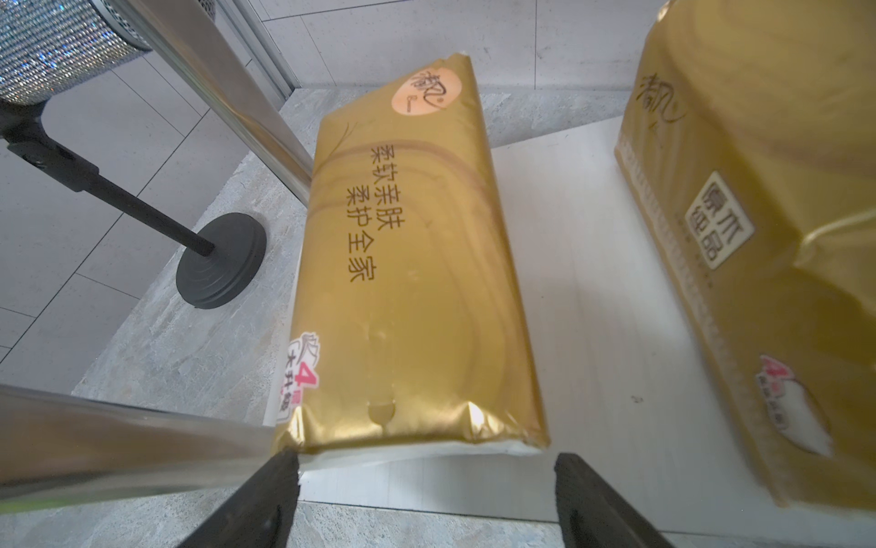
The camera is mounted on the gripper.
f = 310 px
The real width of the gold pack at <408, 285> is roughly 7.7 cm.
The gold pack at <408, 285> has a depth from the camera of 9.9 cm.
